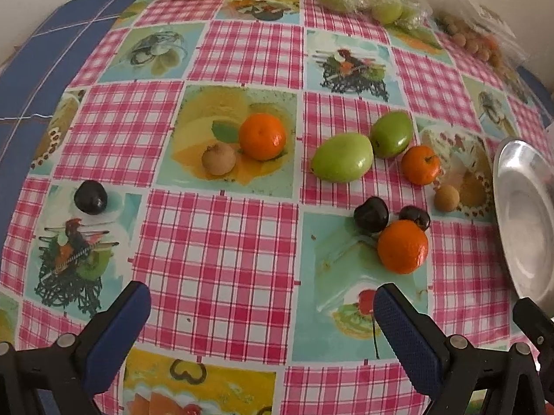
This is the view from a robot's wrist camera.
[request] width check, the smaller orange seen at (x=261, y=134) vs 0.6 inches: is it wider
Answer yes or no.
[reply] yes
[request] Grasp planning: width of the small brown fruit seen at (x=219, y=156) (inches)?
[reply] around 1.0 inches
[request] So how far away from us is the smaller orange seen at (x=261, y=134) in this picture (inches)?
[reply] around 7.8 inches
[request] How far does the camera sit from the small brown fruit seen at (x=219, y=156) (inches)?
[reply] around 7.9 inches
